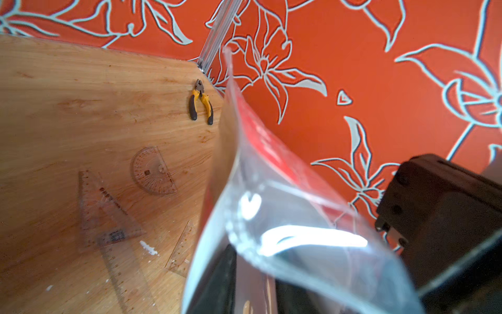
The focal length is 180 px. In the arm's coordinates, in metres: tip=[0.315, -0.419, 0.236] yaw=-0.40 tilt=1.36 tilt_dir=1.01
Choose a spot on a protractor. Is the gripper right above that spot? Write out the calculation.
Protractor: at (153, 172)
Going straight down, the gripper lands at: (151, 312)
Gap right in the picture ≈ -0.069 m
Gap up in the picture ≈ 0.174 m
Picture right, in the arm's axes = (cos(yaw), sin(yaw)) = (cos(-0.40), sin(-0.40)) = (0.921, -0.389)
Picture up, in the arm's axes = (-sin(yaw), cos(yaw)) = (0.389, 0.921)
Move = gap right × picture right + gap up × picture up = -0.069 × (0.921, -0.389) + 0.174 × (0.389, 0.921) = (0.004, 0.187) m
Goal = tip + move = (0.315, -0.419) + (0.004, 0.187) = (0.319, -0.232) m
Length of the move = √(0.004² + 0.187²) = 0.187 m
Lined up (within 0.02 m)? 0.187 ≥ 0.02, so no
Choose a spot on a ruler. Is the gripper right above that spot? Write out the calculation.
Ruler: at (118, 274)
Going straight down, the gripper lands at: (151, 312)
Gap right in the picture ≈ -0.052 m
Gap up in the picture ≈ 0.030 m
Picture right, in the arm's axes = (cos(yaw), sin(yaw)) = (cos(-0.40), sin(-0.40)) = (0.921, -0.389)
Picture up, in the arm's axes = (-sin(yaw), cos(yaw)) = (0.389, 0.921)
Move = gap right × picture right + gap up × picture up = -0.052 × (0.921, -0.389) + 0.030 × (0.389, 0.921) = (-0.036, 0.048) m
Goal = tip + move = (0.315, -0.419) + (-0.036, 0.048) = (0.279, -0.371) m
Length of the move = √((-0.036)² + 0.048²) = 0.060 m
Lined up (within 0.02 m)? 0.060 ≥ 0.02, so no
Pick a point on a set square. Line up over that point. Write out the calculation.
Set square: at (103, 212)
Going straight down, the gripper lands at: (151, 312)
Gap right in the picture ≈ -0.101 m
Gap up in the picture ≈ 0.090 m
Picture right, in the arm's axes = (cos(yaw), sin(yaw)) = (cos(-0.40), sin(-0.40)) = (0.921, -0.389)
Picture up, in the arm's axes = (-sin(yaw), cos(yaw)) = (0.389, 0.921)
Move = gap right × picture right + gap up × picture up = -0.101 × (0.921, -0.389) + 0.090 × (0.389, 0.921) = (-0.058, 0.122) m
Goal = tip + move = (0.315, -0.419) + (-0.058, 0.122) = (0.257, -0.297) m
Length of the move = √((-0.058)² + 0.122²) = 0.135 m
Already lined up (within 0.02 m)? 0.135 ≥ 0.02, so no
